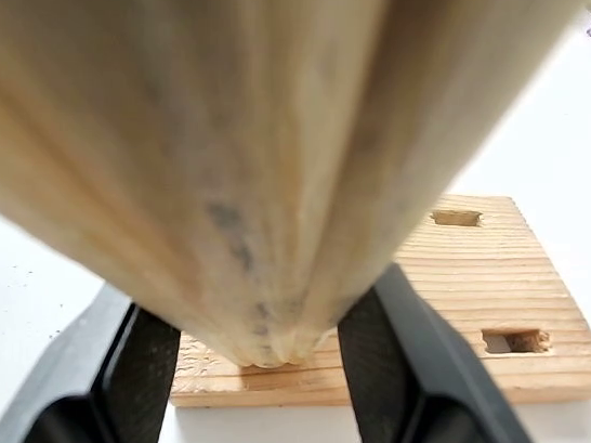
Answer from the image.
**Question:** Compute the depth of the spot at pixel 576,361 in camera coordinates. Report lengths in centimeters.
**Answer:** 15.0

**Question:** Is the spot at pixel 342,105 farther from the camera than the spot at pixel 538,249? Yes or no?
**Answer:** no

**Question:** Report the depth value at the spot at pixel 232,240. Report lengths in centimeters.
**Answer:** 5.3

